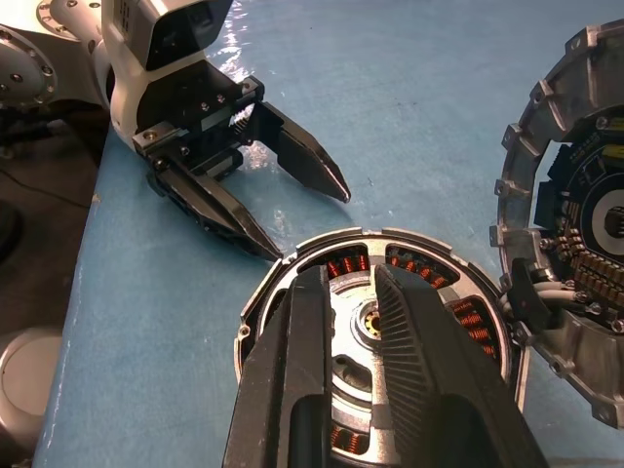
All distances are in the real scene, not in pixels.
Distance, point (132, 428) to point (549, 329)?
Roughly 14.8 cm
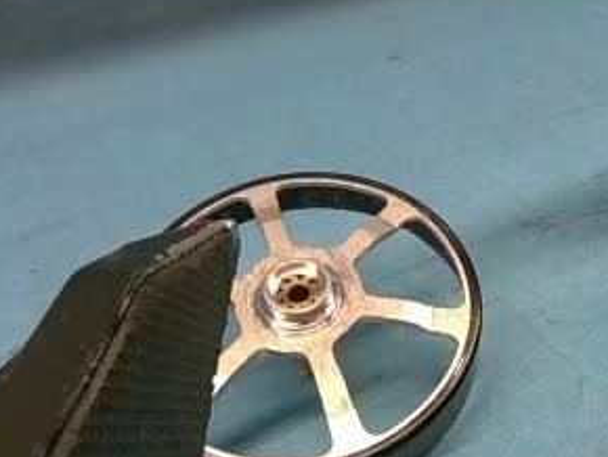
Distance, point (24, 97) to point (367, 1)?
Roughly 18.7 cm
